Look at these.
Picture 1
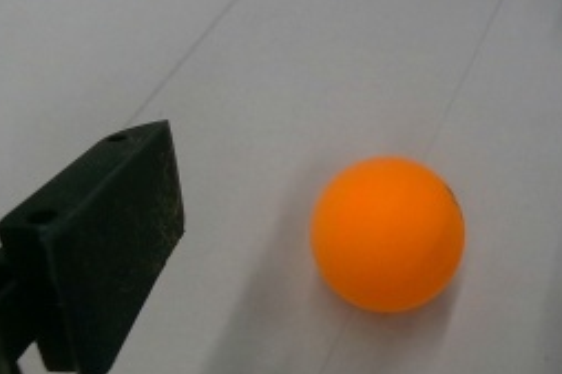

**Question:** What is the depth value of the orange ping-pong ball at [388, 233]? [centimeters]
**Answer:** It's roughly 11.0 cm from the lens.

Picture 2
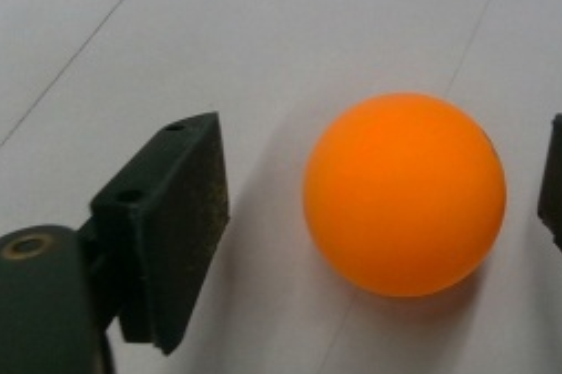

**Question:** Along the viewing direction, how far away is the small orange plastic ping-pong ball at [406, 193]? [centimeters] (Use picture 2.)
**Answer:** Estimated at 8.0 cm.

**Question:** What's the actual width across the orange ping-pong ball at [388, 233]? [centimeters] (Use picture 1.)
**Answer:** That'd be about 3.7 cm.

